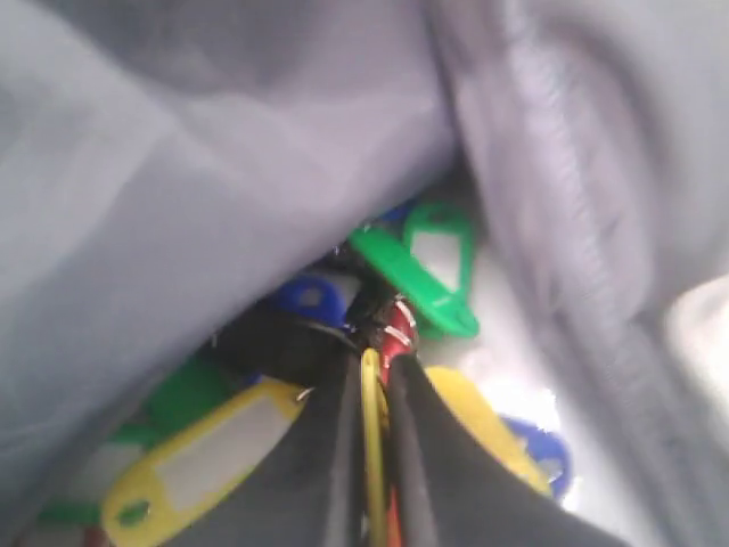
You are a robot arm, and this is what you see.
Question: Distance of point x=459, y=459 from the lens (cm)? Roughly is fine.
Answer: Around 8cm.

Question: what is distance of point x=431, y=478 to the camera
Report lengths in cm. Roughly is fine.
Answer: Around 7cm.

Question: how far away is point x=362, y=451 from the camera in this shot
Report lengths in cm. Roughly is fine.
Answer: Around 9cm.

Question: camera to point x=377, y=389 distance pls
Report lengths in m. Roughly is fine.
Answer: Around 0.10m.

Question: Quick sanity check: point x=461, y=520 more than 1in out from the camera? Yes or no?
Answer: Yes.

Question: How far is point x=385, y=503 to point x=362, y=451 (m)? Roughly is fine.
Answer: Around 0.01m.

